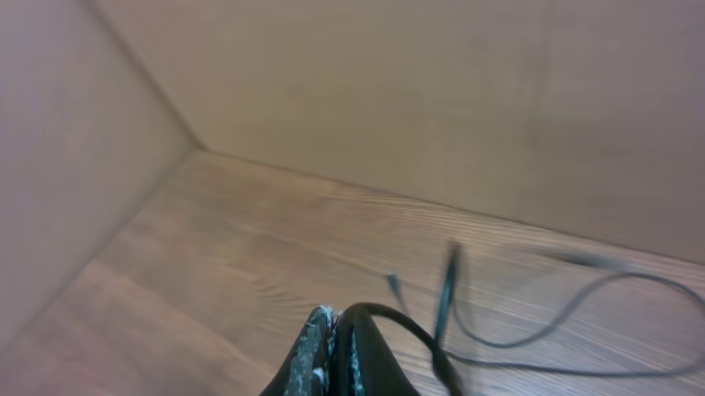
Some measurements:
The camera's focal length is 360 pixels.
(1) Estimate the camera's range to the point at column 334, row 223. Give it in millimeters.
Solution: 711 mm
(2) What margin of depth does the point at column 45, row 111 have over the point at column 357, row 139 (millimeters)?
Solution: 100 mm
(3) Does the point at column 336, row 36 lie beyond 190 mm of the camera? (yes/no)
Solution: yes
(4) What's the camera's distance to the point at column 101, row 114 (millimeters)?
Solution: 832 mm
